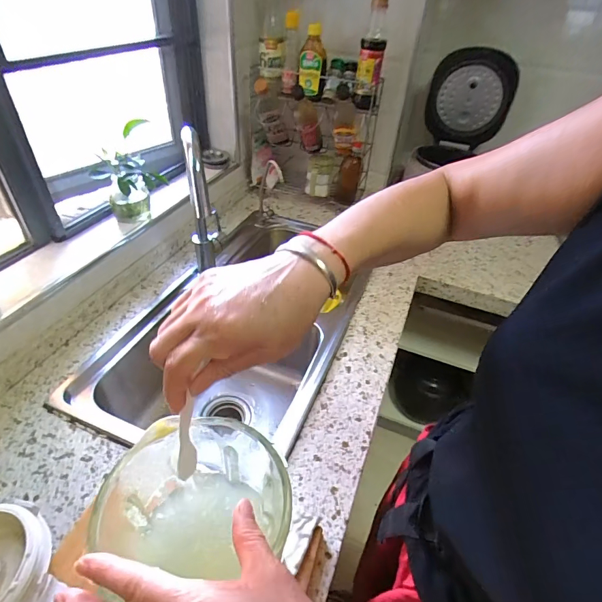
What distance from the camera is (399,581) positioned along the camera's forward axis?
42.7 centimetres

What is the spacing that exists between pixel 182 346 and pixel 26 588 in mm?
367

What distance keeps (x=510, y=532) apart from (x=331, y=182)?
1037mm

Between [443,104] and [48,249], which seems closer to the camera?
[48,249]

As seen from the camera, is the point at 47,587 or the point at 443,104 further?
the point at 443,104

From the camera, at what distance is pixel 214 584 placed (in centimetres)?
21.8

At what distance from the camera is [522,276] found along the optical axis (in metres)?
0.98

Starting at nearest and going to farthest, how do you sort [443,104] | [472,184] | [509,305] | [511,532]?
[511,532] → [472,184] → [509,305] → [443,104]

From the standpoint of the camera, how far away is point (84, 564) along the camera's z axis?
23.6 cm

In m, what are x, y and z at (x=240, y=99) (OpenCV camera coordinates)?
(-0.161, -0.530, 1.012)

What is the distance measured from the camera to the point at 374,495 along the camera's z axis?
128.5 cm

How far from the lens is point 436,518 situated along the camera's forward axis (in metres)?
0.36

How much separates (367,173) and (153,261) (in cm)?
68.7

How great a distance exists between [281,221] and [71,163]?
2.789 ft

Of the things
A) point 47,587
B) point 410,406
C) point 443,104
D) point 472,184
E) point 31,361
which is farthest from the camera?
point 410,406

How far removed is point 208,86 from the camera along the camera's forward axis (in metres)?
1.05

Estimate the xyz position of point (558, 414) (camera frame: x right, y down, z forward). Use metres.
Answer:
(0.153, 0.068, 0.229)

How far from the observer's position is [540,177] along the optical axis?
30.1 centimetres

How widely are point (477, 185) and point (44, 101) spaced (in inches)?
53.30

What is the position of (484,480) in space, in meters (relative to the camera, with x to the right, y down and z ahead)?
(0.136, 0.133, 0.285)

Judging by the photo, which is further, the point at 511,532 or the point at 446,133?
the point at 446,133

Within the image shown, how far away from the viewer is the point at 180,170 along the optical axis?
1.04 m

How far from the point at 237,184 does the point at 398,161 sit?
55.4 cm
